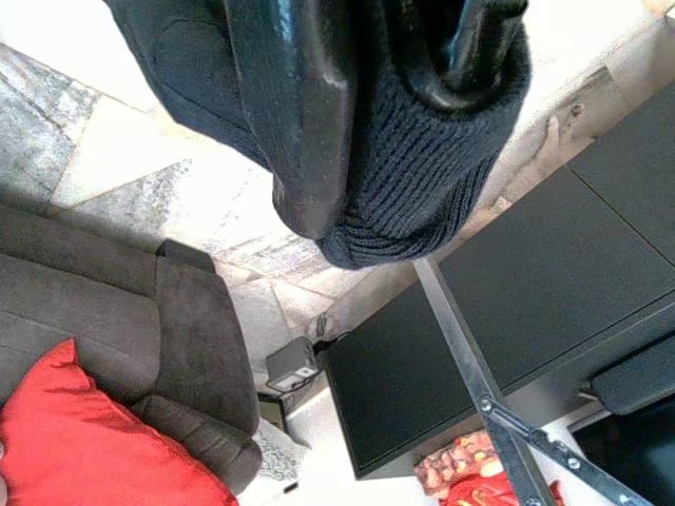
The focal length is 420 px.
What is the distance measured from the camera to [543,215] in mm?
816

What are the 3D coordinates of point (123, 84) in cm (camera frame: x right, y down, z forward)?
(-35.8, -28.9, 70.4)

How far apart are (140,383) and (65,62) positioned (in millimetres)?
518

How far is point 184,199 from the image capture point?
890 mm

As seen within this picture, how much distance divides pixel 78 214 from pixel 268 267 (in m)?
0.444

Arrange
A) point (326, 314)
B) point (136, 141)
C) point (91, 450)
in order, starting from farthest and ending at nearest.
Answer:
point (326, 314) > point (136, 141) > point (91, 450)

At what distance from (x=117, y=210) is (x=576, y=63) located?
102.5 cm

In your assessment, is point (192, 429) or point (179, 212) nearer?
point (192, 429)

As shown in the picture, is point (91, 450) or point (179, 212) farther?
point (179, 212)

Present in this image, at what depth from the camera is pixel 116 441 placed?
1.825 ft

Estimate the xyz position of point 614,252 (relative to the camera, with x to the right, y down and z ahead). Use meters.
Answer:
(0.469, -0.009, 0.714)

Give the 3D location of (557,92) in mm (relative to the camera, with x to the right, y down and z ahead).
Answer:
(501, -377, 961)

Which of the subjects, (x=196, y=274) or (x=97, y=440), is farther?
(x=196, y=274)

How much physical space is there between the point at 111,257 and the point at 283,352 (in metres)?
0.724

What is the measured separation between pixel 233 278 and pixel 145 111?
1.592 feet

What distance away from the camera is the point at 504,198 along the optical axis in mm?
1134

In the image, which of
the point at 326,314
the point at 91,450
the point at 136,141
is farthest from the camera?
the point at 326,314

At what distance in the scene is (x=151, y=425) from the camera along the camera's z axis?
0.639 meters

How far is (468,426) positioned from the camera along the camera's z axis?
842 millimetres

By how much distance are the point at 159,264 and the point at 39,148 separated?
0.288 m

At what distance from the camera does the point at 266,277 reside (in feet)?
3.742

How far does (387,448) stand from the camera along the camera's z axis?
2.920 ft

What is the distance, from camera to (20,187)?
0.780 metres
